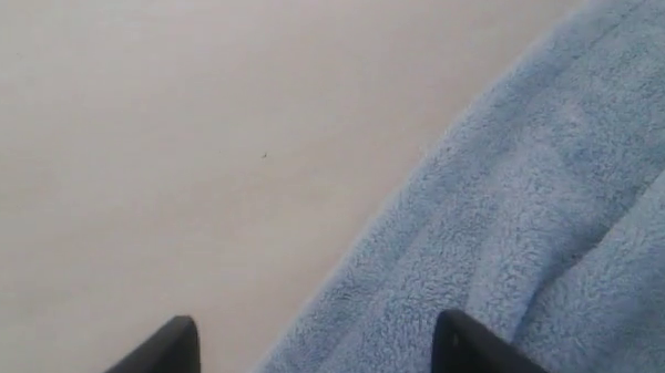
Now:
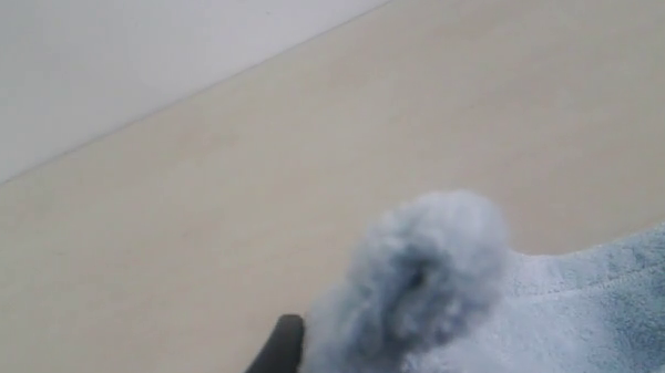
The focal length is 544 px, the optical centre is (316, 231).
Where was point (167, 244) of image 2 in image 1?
out of view
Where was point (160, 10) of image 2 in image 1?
out of view
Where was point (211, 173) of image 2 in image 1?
out of view
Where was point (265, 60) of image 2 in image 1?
out of view
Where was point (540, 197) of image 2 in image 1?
[313, 19]
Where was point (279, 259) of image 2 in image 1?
out of view
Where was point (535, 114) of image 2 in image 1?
out of view
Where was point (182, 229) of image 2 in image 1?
out of view
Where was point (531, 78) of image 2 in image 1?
out of view
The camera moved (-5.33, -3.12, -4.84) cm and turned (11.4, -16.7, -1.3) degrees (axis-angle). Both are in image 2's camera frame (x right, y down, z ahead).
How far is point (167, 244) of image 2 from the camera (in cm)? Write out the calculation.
Match in image 1: out of view, so can't triangulate
Depth ≈ 45.7 cm
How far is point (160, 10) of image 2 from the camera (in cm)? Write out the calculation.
Match in image 1: out of view, so can't triangulate
Depth ≈ 49.0 cm
